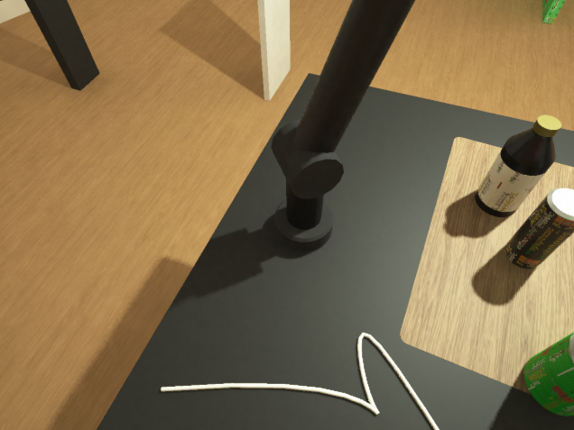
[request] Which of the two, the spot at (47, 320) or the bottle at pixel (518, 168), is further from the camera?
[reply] the spot at (47, 320)
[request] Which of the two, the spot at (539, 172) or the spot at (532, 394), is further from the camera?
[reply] the spot at (539, 172)
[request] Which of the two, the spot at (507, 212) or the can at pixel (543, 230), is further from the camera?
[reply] the spot at (507, 212)
